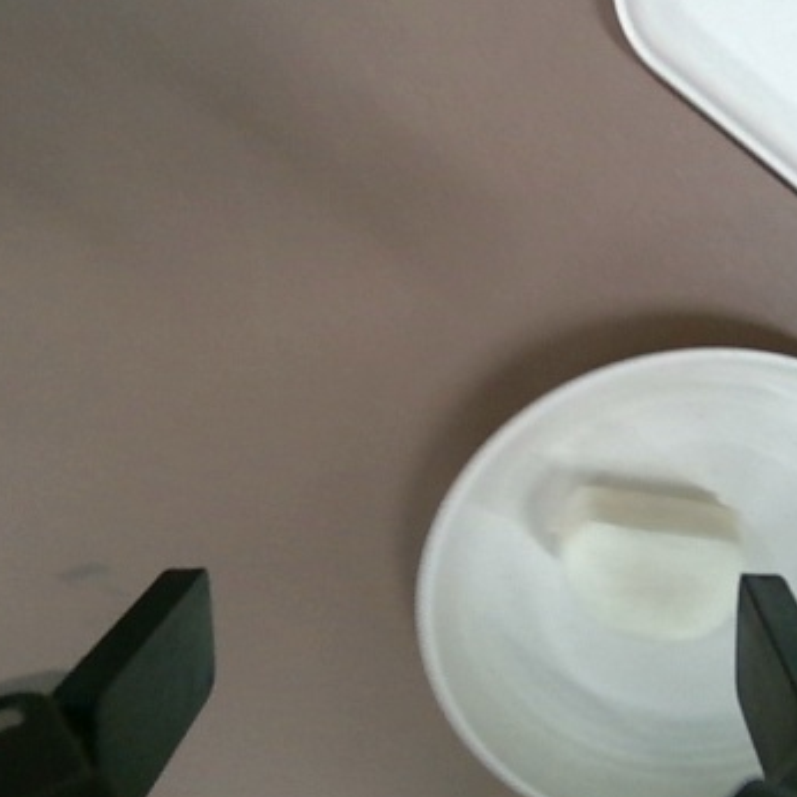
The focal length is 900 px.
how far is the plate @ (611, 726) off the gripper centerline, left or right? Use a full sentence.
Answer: Measured sideways from the fingers, the position of the plate @ (611, 726) is 4.1 centimeters right.
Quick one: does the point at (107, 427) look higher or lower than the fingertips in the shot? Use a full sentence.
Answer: The point at (107, 427) is higher in the shot.
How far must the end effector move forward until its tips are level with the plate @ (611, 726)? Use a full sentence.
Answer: The forward offset of the plate @ (611, 726) from the gripper's fingertips along the gripper's axis is 16.3 centimeters.
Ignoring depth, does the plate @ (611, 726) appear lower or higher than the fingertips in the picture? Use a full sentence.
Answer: The plate @ (611, 726) is lower in the picture.
